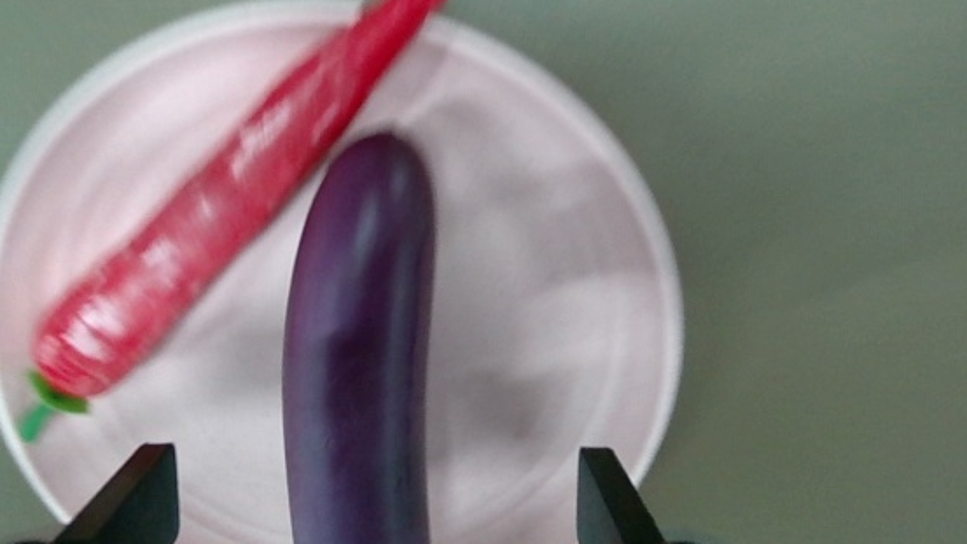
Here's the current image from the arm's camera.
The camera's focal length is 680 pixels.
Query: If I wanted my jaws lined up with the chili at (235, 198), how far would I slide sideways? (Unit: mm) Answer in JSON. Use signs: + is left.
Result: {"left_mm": 40}
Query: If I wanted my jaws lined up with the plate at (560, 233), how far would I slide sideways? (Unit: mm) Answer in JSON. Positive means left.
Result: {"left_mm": -50}
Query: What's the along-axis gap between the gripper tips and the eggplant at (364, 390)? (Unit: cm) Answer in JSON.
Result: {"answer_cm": 0.6}
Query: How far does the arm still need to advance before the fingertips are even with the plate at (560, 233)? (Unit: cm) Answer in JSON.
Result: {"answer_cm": 3.7}
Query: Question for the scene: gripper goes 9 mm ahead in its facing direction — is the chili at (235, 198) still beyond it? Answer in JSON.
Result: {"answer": true}
